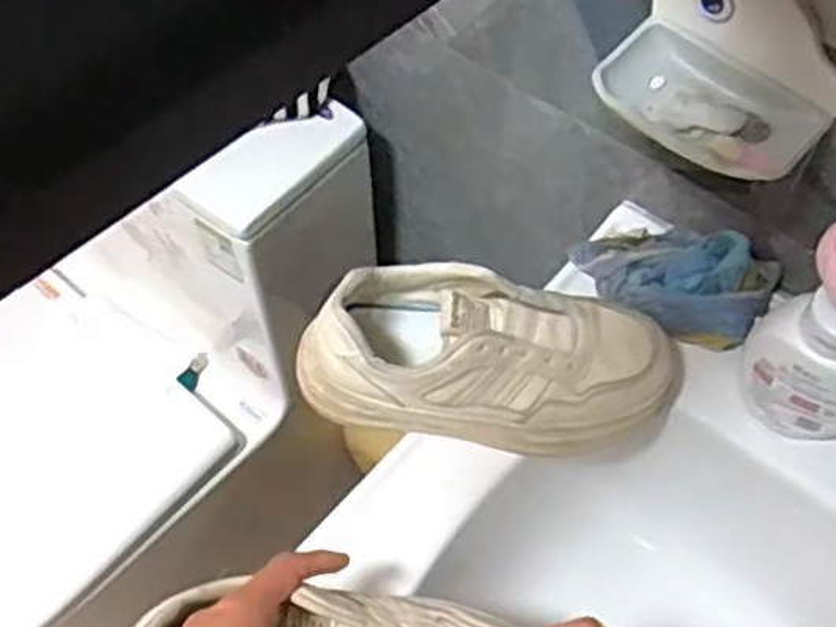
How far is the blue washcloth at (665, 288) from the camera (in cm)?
64.7
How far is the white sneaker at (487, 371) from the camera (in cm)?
59.5
